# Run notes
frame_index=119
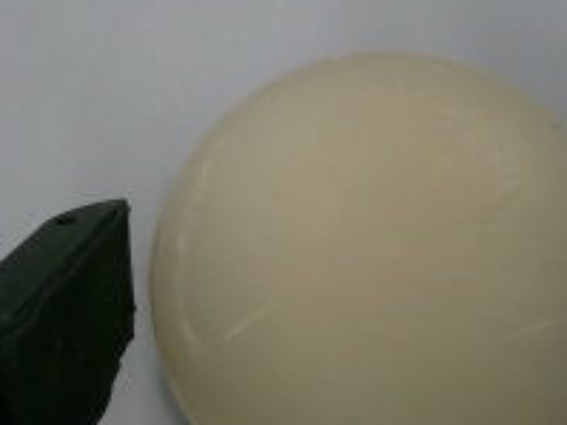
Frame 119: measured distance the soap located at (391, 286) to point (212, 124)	5.6 cm
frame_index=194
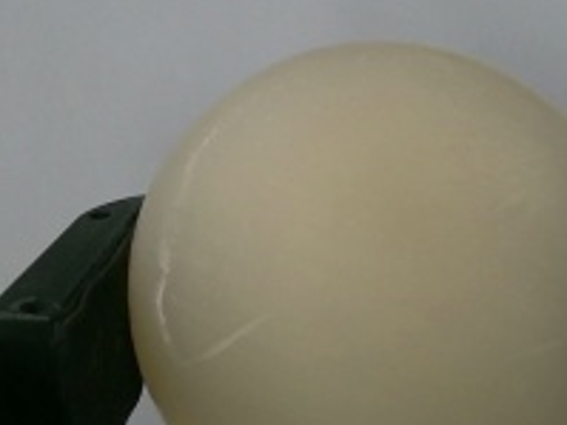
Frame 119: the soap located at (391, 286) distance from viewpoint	8.1 cm
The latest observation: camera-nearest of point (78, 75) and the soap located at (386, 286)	The soap located at (386, 286)
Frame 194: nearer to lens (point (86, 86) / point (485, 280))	Point (485, 280)
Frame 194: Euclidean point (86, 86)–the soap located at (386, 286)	10.8 cm
